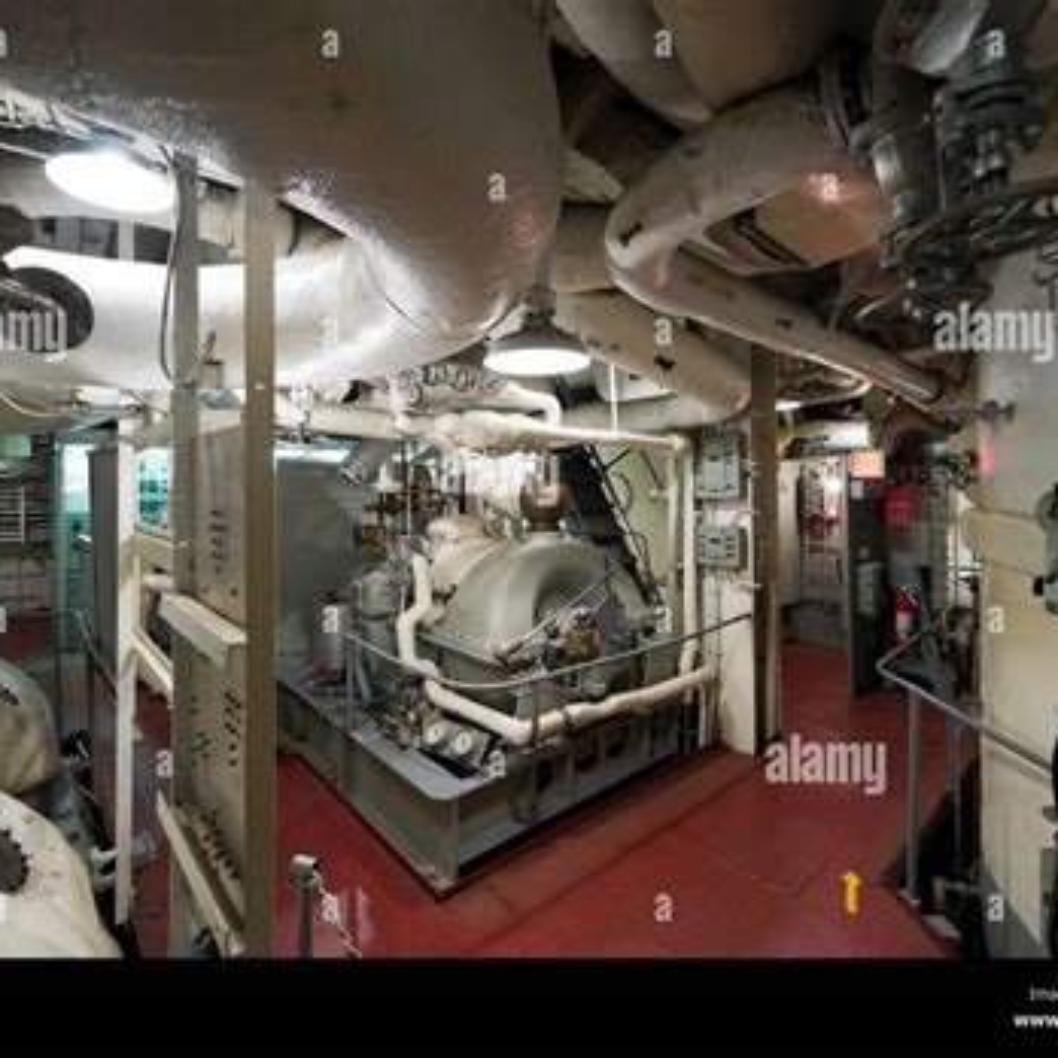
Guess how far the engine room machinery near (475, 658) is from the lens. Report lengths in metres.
Around 4.22 metres.

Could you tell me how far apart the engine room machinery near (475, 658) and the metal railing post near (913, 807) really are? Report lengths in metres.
Around 2.27 metres.

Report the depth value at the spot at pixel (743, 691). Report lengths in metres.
Around 5.02 metres.

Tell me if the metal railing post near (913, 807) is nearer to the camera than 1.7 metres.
No.

